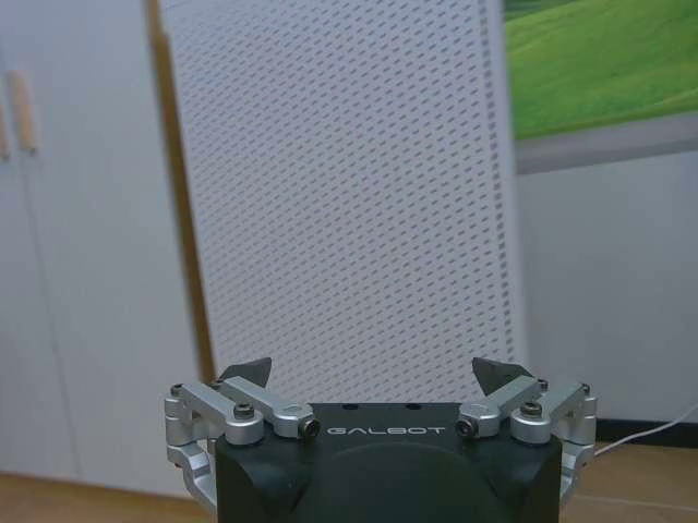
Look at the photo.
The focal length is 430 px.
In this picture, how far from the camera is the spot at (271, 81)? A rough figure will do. 682 millimetres
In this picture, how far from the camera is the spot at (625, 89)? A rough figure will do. 956 millimetres
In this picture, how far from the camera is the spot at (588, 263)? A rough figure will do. 1029 millimetres
